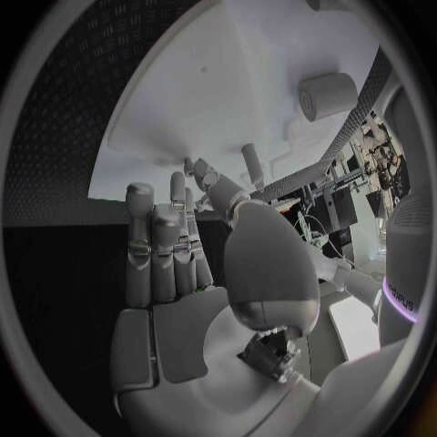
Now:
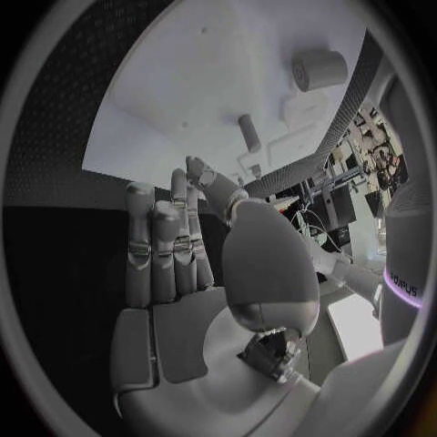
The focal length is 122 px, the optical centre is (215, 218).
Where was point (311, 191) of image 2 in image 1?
[313, 193]
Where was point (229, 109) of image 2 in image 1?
[233, 139]
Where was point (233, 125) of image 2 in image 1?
[236, 153]
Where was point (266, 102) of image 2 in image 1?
[270, 126]
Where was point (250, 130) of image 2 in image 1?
[254, 160]
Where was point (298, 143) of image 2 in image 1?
[300, 157]
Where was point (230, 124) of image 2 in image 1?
[234, 152]
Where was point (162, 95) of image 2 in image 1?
[163, 132]
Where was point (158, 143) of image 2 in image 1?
[161, 170]
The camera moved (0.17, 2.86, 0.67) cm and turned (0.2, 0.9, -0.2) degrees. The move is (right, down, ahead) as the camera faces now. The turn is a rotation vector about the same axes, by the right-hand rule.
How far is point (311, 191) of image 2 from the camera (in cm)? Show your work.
Same point in image 1: (313, 193)
Lens distortion: too large to triangulate
Estimated depth ≈ 104.6 cm
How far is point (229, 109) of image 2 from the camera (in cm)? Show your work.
Same point in image 1: (233, 139)
Lens distortion: too large to triangulate
Estimated depth ≈ 11.4 cm
